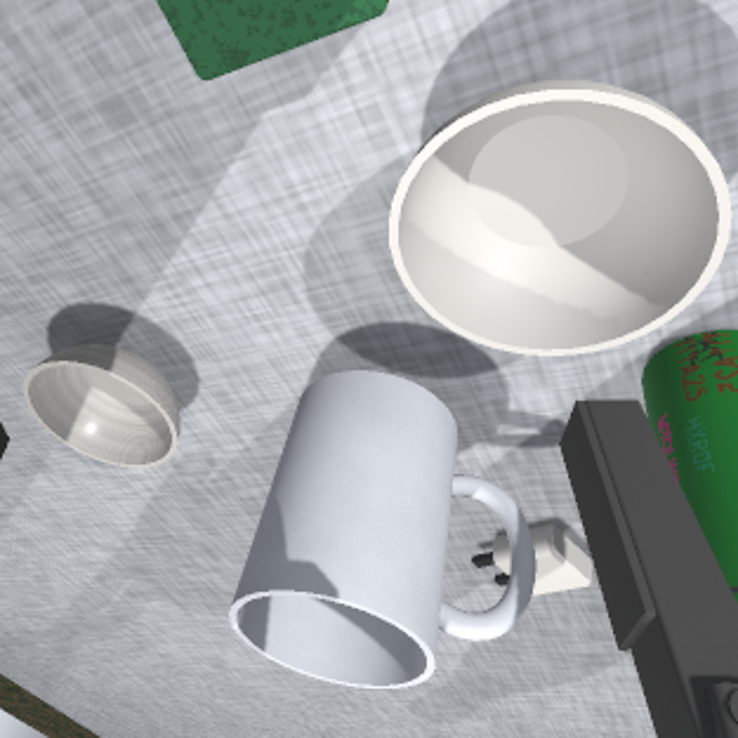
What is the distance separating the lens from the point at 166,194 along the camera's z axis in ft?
0.832

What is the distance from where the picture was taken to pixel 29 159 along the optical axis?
0.252 m

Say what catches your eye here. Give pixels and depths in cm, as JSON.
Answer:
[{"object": "mug", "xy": [369, 538], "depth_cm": 25.5}, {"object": "bowl", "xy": [559, 218], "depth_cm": 22.8}, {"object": "plug", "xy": [552, 562], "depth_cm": 36.4}]

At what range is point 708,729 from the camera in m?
0.081

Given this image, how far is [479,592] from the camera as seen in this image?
44.3 centimetres

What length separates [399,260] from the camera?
8.40 inches

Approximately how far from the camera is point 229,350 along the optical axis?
316mm

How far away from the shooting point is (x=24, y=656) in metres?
0.758

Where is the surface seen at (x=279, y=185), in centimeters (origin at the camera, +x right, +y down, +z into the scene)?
(-3.5, -7.1, 24.2)

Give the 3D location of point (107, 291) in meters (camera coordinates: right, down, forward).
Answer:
(-0.124, -0.038, 0.301)

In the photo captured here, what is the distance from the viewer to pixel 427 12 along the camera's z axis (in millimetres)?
188
